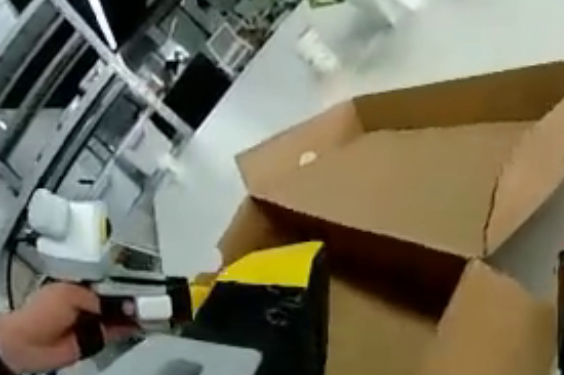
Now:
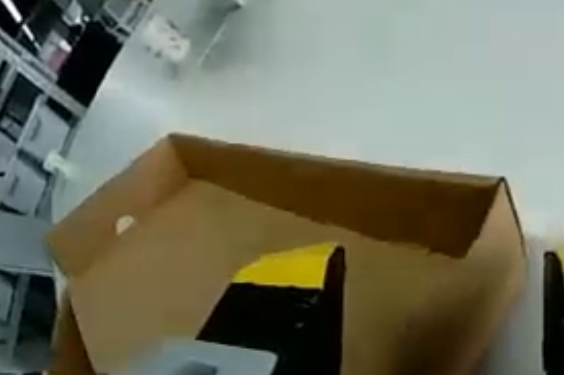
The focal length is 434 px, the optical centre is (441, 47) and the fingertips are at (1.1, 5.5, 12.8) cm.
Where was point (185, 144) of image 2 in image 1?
[365, 102]
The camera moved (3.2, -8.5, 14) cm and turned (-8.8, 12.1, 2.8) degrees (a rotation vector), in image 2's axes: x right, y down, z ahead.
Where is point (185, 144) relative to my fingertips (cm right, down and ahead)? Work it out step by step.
Match in image 1: (365, 102)
Lens distortion: too large to triangulate
Depth ≈ 27.1 cm
Right of the camera ≈ -18.7 cm
Down from the camera ≈ 7.1 cm
Offset = (right, down, depth) − fingertips = (-18.7, 7.1, 27.1) − (1.1, 5.5, 12.8) = (-19.8, 1.6, 14.3) cm
Between the fingers? no
